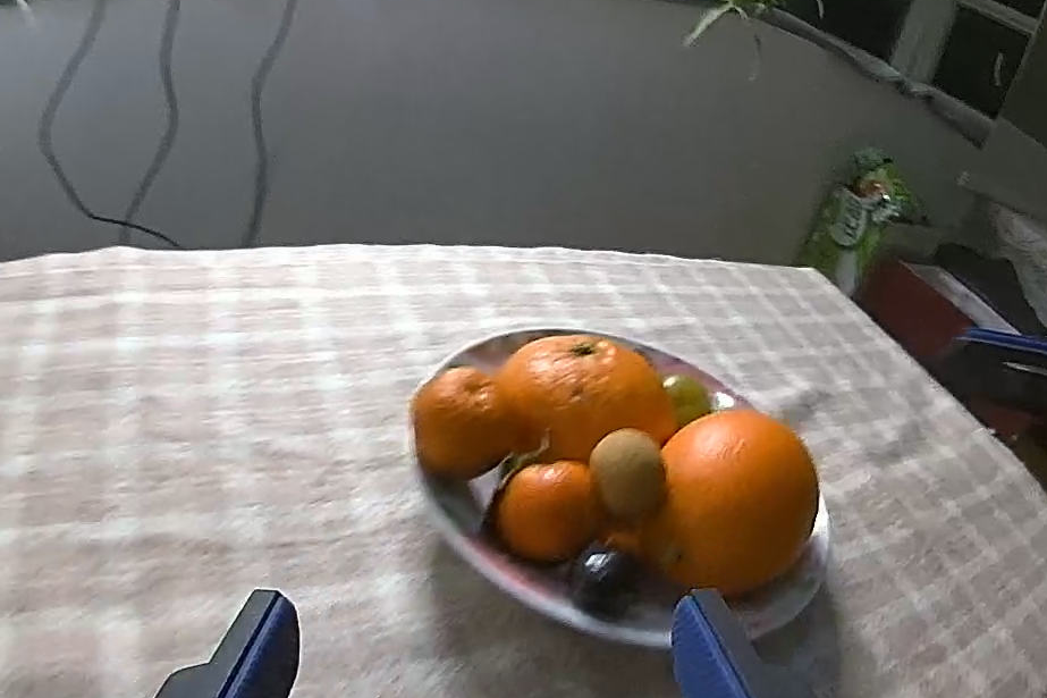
The way the small brown round fruit at pixel (627, 461) must go, vertically in the frame, to land at the dark fruit at pixel (602, 574) is down.
With the camera unmoved, the horizontal direction the big orange at pixel (741, 503) must move in to be centred is left.
